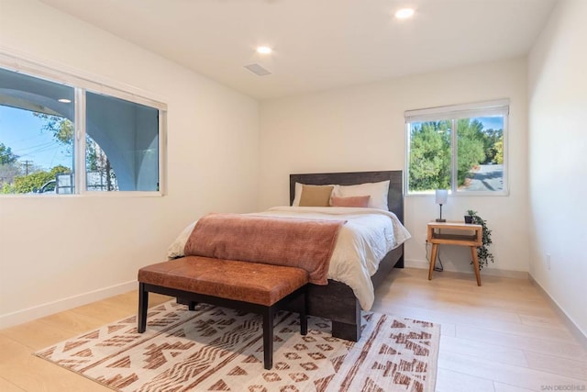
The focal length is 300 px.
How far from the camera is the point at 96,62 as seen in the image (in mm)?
2629

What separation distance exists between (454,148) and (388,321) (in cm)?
245

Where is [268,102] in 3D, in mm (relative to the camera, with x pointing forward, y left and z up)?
(4766, 400, 1482)

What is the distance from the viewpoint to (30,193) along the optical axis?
2.28 metres

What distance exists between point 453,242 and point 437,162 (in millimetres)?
1113

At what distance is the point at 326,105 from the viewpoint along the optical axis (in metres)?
4.29

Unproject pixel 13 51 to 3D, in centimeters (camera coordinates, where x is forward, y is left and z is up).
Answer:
(212, 197, 101)

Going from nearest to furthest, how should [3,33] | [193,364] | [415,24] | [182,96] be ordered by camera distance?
[193,364] → [3,33] → [415,24] → [182,96]

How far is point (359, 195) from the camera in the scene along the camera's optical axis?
3.66m

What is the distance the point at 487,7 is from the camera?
2.36 metres

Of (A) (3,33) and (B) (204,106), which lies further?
(B) (204,106)

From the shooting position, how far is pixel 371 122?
13.1 ft

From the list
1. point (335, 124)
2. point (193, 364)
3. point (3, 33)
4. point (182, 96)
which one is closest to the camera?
point (193, 364)

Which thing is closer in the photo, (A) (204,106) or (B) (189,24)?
(B) (189,24)

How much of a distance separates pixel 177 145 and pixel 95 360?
2294 millimetres

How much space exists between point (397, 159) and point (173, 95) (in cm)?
278

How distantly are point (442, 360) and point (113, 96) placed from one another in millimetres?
3313

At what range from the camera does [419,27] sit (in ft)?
8.59

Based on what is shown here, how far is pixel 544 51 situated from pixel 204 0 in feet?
9.46

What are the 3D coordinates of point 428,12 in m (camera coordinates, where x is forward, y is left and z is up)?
(2.41, -1.08, 1.47)

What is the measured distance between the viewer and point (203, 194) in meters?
3.75

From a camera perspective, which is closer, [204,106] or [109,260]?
[109,260]

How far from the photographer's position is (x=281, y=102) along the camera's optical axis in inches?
183
